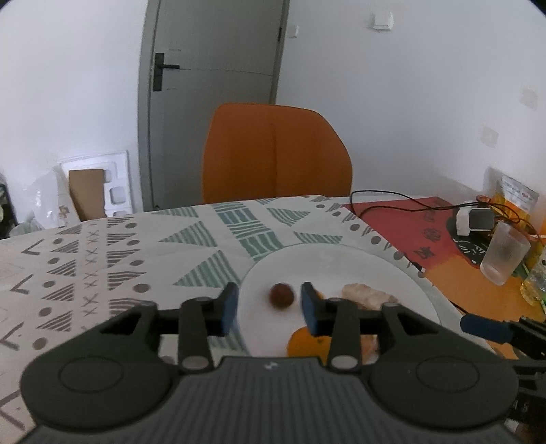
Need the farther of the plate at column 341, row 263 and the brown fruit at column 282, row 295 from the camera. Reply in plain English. Comparing the brown fruit at column 282, row 295 and the plate at column 341, row 263, the more distant object is the plate.
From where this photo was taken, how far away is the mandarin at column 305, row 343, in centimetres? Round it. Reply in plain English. Seen from the camera, the mandarin at column 305, row 343 lies at a depth of 18 centimetres.
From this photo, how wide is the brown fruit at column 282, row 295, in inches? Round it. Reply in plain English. The brown fruit at column 282, row 295 has a width of 1 inch.
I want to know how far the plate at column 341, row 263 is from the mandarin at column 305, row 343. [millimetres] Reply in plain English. The direct distance between the plate at column 341, row 263 and the mandarin at column 305, row 343 works out to 132 millimetres.
